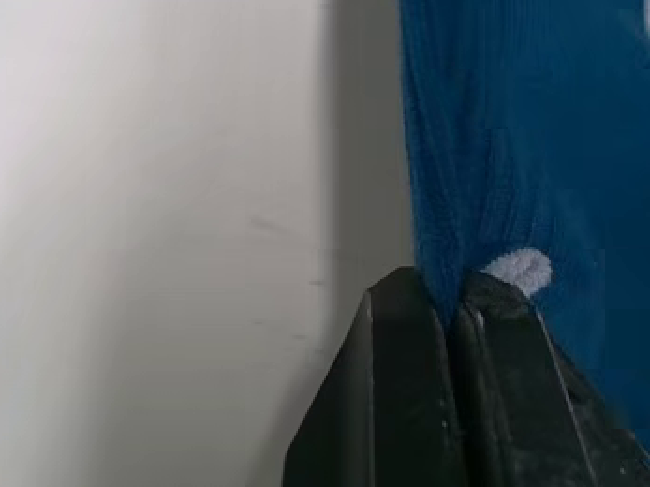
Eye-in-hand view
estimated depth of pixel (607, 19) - 0.13 meters
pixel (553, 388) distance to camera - 0.07 meters
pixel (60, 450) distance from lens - 0.11 meters
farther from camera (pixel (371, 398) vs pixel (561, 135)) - pixel (561, 135)
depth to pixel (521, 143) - 0.11 meters
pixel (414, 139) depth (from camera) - 0.11 meters
